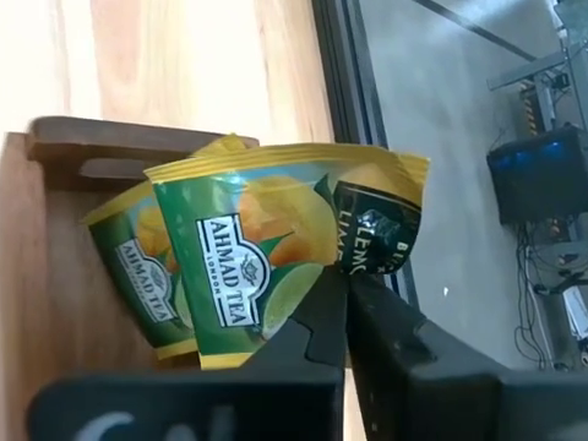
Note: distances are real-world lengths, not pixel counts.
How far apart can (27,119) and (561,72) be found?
2975mm

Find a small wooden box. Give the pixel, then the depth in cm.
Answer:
[16, 246], 10.8 cm

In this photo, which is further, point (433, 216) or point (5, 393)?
point (433, 216)

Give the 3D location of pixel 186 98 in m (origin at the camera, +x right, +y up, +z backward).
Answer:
(-0.054, 0.061, -0.198)

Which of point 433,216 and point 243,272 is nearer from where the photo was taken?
point 243,272

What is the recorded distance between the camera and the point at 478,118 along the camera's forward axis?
2.34 metres

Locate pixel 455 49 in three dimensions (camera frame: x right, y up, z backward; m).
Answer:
(0.945, 1.002, -2.301)

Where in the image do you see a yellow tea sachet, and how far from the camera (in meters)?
(261, 251), 0.109 meters

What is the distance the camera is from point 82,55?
16.8cm

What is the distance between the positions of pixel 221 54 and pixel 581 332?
9.693ft

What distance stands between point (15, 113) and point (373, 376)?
0.16m

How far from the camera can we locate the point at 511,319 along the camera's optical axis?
2188 mm

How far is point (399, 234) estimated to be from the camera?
0.312 ft

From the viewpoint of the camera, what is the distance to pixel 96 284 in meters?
0.15

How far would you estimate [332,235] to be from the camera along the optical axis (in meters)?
0.10

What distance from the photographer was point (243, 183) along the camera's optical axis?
0.339 feet

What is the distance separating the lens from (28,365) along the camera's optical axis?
0.343 ft

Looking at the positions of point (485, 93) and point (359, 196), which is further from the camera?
point (485, 93)

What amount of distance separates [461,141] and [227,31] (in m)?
2.18
